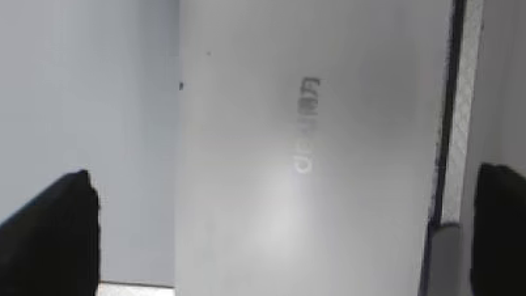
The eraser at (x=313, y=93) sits 36 mm from the gripper's fingertips.
